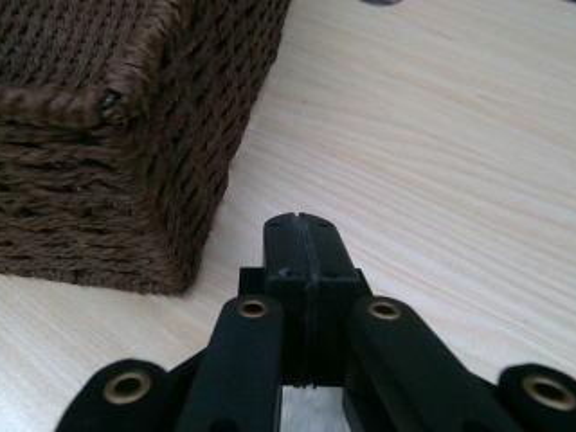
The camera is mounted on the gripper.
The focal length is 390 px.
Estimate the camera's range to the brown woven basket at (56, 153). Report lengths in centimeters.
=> 9.9 centimeters.
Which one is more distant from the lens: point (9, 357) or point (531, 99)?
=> Point (531, 99).
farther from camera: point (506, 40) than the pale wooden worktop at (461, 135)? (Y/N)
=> Y.
